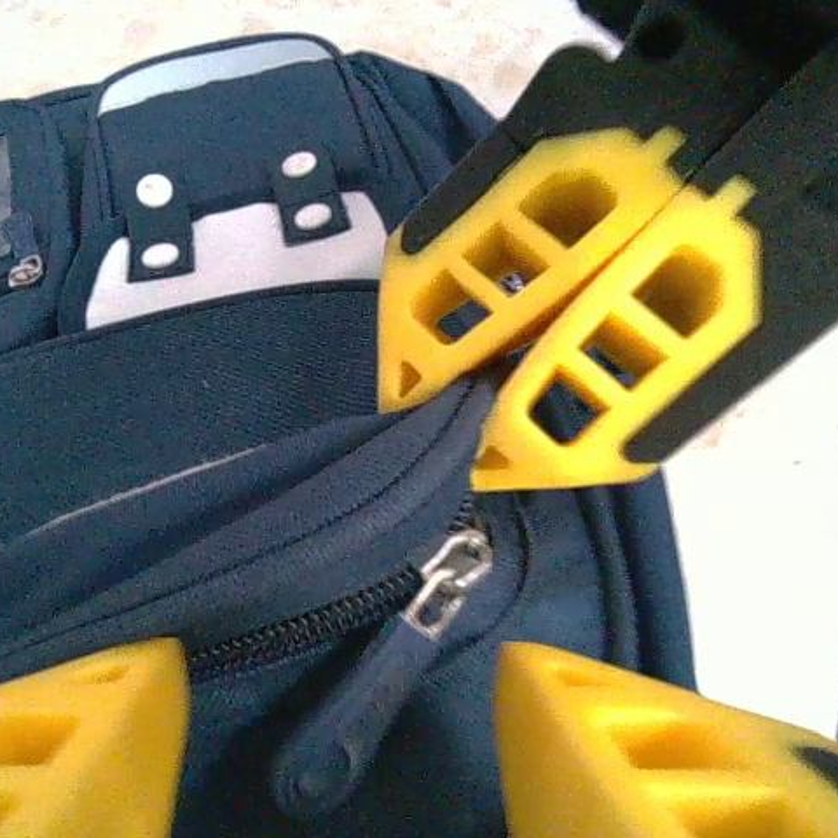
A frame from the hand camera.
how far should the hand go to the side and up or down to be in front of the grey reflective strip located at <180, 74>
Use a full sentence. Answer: For a straight-on approach to the grey reflective strip located at <180, 74>, shift the end effector 0.074 m to the left and 0.079 m up.
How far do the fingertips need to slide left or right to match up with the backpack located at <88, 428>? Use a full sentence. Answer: Seen from the wrist camera, the backpack is offset from the fingertips by 0.076 m to the left.
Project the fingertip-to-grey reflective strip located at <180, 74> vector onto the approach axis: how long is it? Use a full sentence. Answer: In the gripper's forward direction, the gap from the tips to the grey reflective strip located at <180, 74> measures 0.284 m.
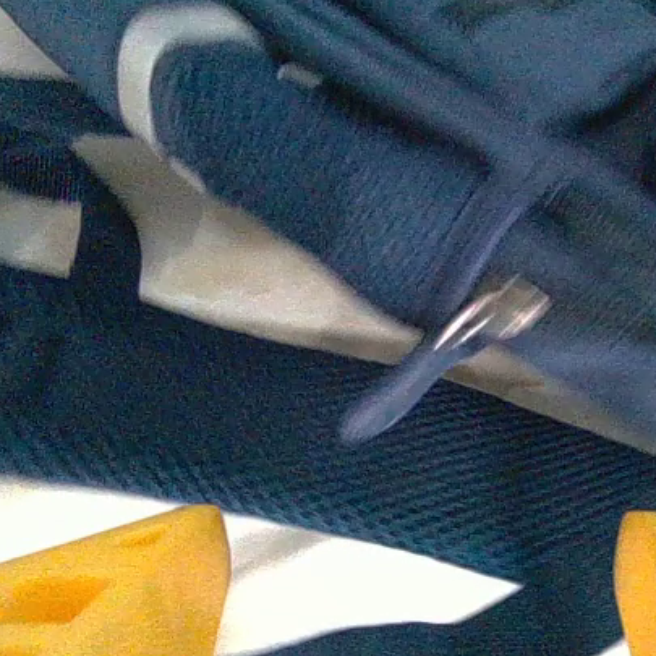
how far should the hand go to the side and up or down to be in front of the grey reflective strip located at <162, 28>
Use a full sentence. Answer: For a straight-on approach to the grey reflective strip located at <162, 28>, shift the end effector 0.061 m to the left and 0.066 m up.
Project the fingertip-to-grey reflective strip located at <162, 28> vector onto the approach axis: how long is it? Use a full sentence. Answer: In the gripper's forward direction, the gap from the tips to the grey reflective strip located at <162, 28> measures 0.091 m.
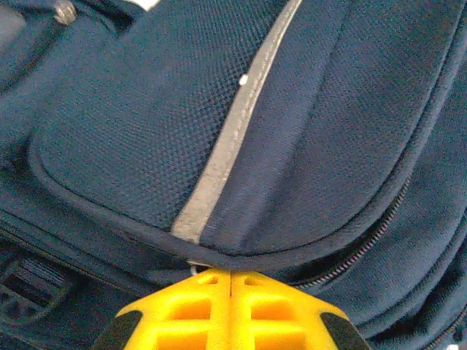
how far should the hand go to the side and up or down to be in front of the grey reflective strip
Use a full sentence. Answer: For a straight-on approach to the grey reflective strip, shift the end effector 0.013 m to the left and 0.021 m up.
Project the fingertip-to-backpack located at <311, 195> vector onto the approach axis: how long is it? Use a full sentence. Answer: In the gripper's forward direction, the gap from the tips to the backpack measures 0.010 m.
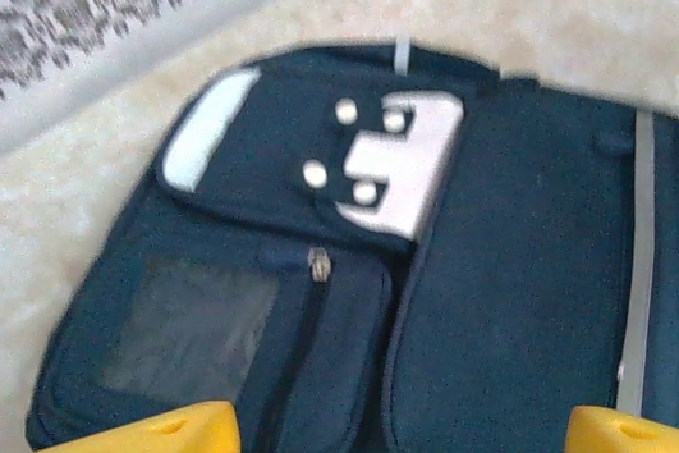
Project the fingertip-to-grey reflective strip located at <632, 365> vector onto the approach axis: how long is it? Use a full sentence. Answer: In the gripper's forward direction, the gap from the tips to the grey reflective strip located at <632, 365> measures 0.098 m.
